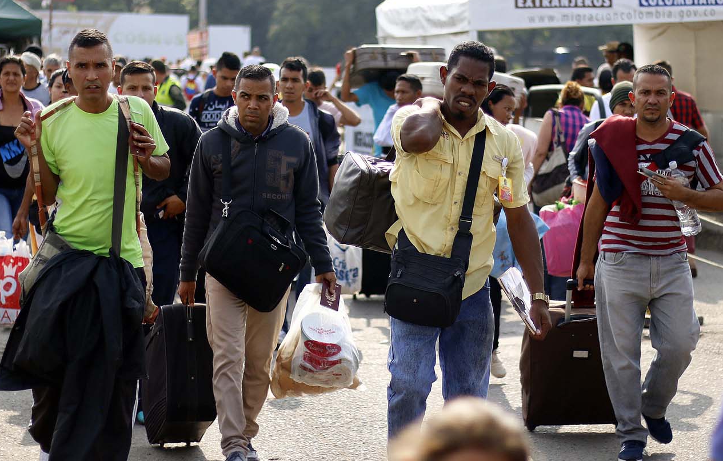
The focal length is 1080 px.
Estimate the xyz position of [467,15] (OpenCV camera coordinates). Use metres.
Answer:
(1.27, -2.60, 13.01)

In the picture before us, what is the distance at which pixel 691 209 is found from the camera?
5.81 metres

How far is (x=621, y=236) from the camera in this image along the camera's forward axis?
223 inches

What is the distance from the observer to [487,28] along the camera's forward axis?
13.1m

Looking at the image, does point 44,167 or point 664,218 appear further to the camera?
point 664,218

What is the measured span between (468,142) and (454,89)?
22 cm

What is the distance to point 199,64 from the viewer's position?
34.8 metres

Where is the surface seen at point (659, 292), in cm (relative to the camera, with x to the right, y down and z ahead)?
(153, 32, 558)

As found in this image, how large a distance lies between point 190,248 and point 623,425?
7.93ft

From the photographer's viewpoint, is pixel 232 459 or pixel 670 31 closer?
pixel 232 459

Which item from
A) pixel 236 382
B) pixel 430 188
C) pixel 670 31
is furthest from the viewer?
pixel 670 31

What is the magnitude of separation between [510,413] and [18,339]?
3152 mm

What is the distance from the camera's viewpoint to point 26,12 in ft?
43.0

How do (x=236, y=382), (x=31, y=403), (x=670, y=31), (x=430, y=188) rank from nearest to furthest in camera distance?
(x=430, y=188) → (x=236, y=382) → (x=31, y=403) → (x=670, y=31)

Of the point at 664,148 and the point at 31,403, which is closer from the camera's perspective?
the point at 664,148

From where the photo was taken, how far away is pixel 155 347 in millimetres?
5515

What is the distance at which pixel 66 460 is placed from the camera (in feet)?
14.3

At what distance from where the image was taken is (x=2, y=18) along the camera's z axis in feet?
41.5

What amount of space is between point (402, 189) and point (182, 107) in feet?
22.7

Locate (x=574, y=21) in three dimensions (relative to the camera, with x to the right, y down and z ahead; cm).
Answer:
(265, -260, 1345)

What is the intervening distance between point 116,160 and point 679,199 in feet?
9.04

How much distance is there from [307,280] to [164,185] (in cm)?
196

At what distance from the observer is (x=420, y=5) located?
14723 mm
